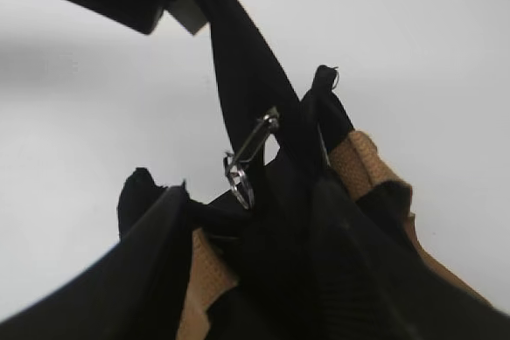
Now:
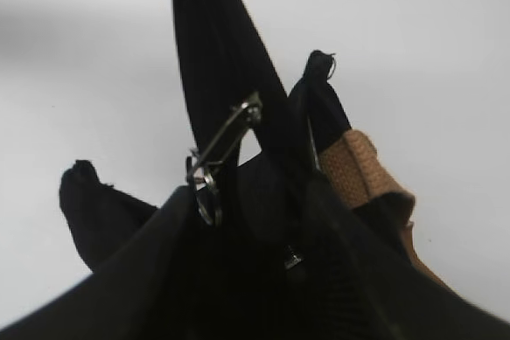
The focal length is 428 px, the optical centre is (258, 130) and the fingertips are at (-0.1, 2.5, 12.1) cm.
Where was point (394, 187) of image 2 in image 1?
[391, 176]
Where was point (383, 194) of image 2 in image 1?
[383, 182]
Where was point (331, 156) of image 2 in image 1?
[339, 153]
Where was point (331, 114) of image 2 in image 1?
[337, 117]
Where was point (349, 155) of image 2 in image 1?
[354, 152]
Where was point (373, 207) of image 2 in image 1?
[376, 195]
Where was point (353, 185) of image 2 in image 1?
[359, 177]
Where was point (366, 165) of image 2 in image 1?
[368, 159]
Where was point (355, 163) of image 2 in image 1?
[359, 158]
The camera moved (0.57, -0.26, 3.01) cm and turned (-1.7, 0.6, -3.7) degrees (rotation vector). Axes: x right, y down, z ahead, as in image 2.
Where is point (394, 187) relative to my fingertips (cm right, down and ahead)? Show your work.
In image 1: (391, 176)
Lens distortion: small
With the camera's turn undone = (391, 176) rotated by (1.7, -0.6, 3.7) degrees = (383, 171)
Shift in y = 171 - 187 = -16 px
Pixels from centre = 171 - 130 = 41 px
Depth = (focal length * move down - pixels from centre * move ahead) / shift = (428 * (-0.26) - 41 * 3.01) / (-16) = (-111.28 - 123.41) / (-16) = -234.69 / (-16) = 14.7 cm
Right of the camera = (x - centre x) * depth / focal length = (394 - 258) * 14.7 / 428 = 4.7 cm
Down from the camera = (y - centre y) * depth / focal length = (187 - 130) * 14.7 / 428 = 2.0 cm
Offset = (right, down, depth) - fingertips = (4.7, 2.0, 14.7) - (-0.1, 2.5, 12.1) = (4.8, -0.5, 2.6) cm
Between the fingers? no
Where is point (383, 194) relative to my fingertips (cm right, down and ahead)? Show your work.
In image 1: (383, 182)
Lens distortion: small
With the camera's turn undone = (383, 182) rotated by (1.7, -0.6, 3.7) degrees = (375, 177)
Shift in y = 177 - 194 = -17 px
Pixels from centre = 177 - 130 = 47 px
Depth = (focal length * move down - pixels from centre * move ahead) / shift = (428 * (-0.26) - 47 * 3.01) / (-17) = (-111.28 - 141.47) / (-17) = -252.75 / (-17) = 14.9 cm
Right of the camera = (x - centre x) * depth / focal length = (383 - 258) * 14.9 / 428 = 4.4 cm
Down from the camera = (y - centre y) * depth / focal length = (194 - 130) * 14.9 / 428 = 2.2 cm
Offset = (right, down, depth) - fingertips = (4.4, 2.2, 14.9) - (-0.1, 2.5, 12.1) = (4.5, -0.3, 2.8) cm
Between the fingers? no
